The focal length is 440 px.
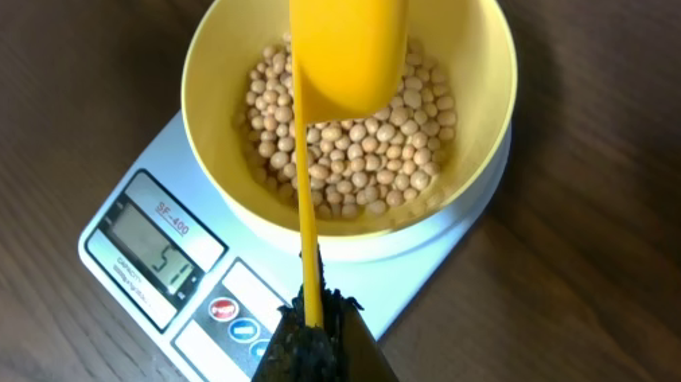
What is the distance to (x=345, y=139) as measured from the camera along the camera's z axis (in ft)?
0.595

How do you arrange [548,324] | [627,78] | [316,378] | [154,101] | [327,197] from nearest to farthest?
[316,378]
[327,197]
[548,324]
[627,78]
[154,101]

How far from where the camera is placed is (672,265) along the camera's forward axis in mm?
207

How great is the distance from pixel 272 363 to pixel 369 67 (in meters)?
0.071

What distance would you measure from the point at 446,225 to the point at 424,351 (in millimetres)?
65

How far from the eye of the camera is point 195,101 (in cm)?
16.3

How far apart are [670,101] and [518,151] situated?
0.075 meters

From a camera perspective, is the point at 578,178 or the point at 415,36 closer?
the point at 415,36

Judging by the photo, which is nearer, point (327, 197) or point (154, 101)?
point (327, 197)

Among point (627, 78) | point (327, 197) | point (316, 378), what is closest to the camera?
point (316, 378)

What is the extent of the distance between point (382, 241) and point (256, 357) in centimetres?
8.0

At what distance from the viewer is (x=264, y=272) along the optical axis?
0.664ft

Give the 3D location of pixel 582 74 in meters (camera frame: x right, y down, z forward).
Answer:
(0.122, -0.059, 0.230)

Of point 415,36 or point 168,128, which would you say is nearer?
point 415,36

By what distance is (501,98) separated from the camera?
0.151 m

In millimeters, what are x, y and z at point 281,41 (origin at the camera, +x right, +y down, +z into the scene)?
(-27, -68, 195)

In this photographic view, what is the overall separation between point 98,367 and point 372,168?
7.11 inches

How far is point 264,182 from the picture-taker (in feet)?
0.580

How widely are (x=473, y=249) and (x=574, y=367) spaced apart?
2.58 inches

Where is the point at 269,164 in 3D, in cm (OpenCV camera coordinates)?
(-3.0, -1.1, 18.1)

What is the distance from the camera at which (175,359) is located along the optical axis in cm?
20.7

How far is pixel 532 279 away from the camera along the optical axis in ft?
0.692

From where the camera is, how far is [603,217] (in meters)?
0.214
